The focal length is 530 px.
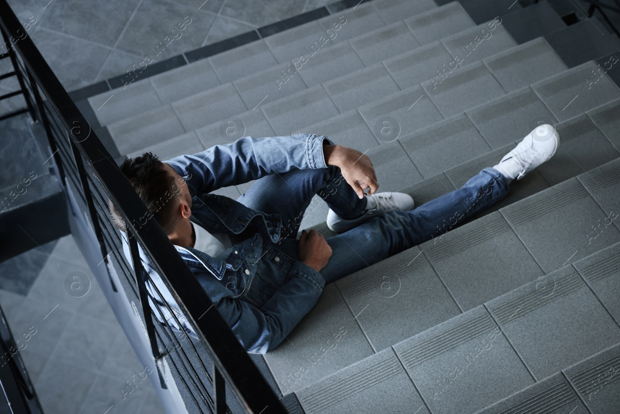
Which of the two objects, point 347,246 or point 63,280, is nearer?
point 347,246

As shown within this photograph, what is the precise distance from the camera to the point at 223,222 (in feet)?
5.21

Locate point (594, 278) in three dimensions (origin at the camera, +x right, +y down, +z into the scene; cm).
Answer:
(86, 22, 160)

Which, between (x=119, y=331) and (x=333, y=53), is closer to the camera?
(x=333, y=53)

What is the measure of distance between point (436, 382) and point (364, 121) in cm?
139

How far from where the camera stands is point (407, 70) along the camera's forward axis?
2.90 meters

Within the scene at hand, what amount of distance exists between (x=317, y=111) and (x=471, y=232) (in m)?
1.23

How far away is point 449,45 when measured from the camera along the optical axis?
2957 mm

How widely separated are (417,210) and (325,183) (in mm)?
406

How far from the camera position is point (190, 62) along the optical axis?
12.4 ft

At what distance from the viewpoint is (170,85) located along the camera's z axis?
3.35 metres

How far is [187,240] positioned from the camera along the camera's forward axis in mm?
1448

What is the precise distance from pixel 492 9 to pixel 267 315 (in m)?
2.73

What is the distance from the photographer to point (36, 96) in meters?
1.92

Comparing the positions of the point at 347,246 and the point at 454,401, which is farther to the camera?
the point at 347,246

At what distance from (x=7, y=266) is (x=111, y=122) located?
168 cm

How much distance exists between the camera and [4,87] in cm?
372

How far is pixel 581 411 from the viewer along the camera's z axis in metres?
1.33

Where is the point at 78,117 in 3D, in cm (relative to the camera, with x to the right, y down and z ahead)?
(-53, -20, 121)

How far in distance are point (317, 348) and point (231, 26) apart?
3.06 meters

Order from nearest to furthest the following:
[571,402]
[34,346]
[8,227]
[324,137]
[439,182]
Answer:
1. [571,402]
2. [324,137]
3. [439,182]
4. [8,227]
5. [34,346]

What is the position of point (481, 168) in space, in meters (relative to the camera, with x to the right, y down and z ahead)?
(0.70, -0.16, 2.16)

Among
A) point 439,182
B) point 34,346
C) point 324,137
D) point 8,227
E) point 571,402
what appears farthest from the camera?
point 34,346
